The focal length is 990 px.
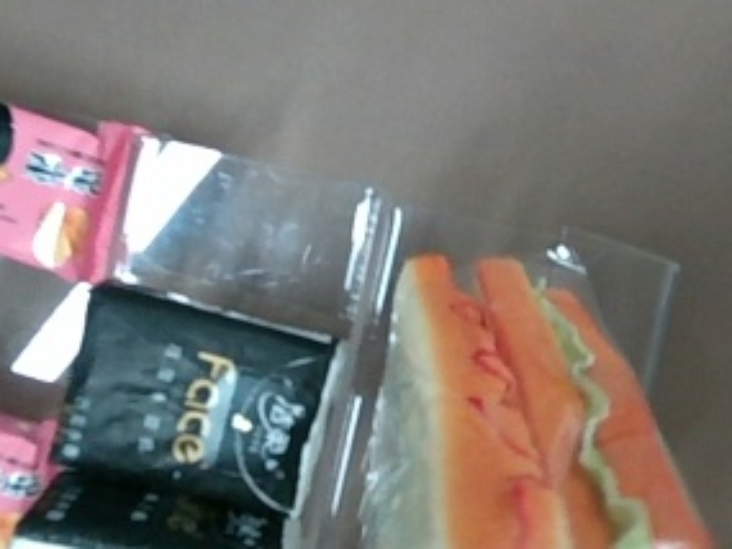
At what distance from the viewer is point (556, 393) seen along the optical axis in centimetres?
19.5

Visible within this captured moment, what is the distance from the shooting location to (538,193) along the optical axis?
15.54 inches

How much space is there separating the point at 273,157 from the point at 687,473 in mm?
214

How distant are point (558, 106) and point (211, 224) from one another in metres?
0.146

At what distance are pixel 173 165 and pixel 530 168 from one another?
141 mm

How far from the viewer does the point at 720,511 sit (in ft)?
1.332

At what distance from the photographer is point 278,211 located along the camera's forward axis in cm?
39.9

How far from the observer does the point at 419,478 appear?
0.601 ft

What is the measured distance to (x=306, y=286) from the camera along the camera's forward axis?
1.319 ft

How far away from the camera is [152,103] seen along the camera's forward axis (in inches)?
15.64

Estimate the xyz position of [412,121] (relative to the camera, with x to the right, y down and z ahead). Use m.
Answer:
(0.019, -0.061, 0.394)

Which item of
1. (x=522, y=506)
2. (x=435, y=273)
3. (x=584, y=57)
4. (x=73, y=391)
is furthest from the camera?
(x=584, y=57)

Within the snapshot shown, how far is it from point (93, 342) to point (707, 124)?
0.250 m

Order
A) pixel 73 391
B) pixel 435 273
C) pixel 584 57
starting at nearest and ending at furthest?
pixel 435 273, pixel 73 391, pixel 584 57

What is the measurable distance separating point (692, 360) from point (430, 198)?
0.127 meters

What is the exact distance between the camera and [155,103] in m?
0.397

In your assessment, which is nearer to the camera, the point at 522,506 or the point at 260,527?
the point at 522,506

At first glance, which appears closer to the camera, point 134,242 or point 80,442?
point 80,442

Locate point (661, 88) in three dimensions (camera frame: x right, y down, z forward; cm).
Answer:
(12.0, -7.6, 38.8)

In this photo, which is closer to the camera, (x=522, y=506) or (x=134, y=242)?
(x=522, y=506)

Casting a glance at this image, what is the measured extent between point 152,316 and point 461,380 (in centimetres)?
11.9

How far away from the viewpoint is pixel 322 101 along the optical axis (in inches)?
15.52

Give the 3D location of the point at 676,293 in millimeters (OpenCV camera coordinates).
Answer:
(128, 8, 397)
